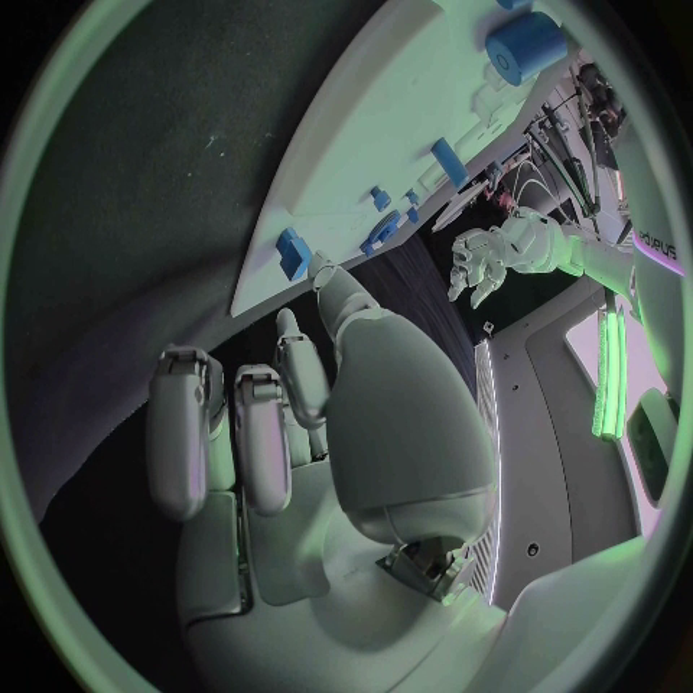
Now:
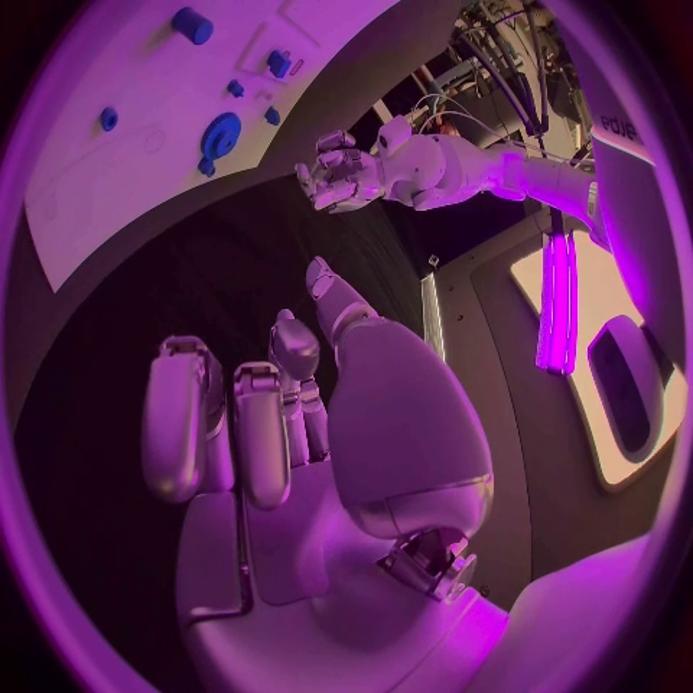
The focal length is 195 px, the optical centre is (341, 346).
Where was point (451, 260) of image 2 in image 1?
[505, 327]
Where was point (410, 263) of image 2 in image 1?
[466, 329]
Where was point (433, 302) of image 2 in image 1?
[486, 366]
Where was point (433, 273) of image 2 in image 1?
[487, 340]
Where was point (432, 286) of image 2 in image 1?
[485, 351]
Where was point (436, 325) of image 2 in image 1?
[489, 389]
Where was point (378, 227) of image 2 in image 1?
[439, 293]
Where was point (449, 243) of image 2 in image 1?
[504, 309]
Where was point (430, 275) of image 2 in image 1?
[484, 341]
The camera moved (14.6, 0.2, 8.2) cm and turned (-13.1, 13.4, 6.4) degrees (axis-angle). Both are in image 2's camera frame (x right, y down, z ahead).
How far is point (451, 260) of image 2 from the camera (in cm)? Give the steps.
Same point in image 1: (505, 327)
Lens distortion: too large to triangulate
Estimated depth ≈ 281.8 cm
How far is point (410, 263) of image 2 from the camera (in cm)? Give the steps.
Same point in image 1: (466, 329)
Lens distortion: too large to triangulate
Estimated depth ≈ 289.5 cm
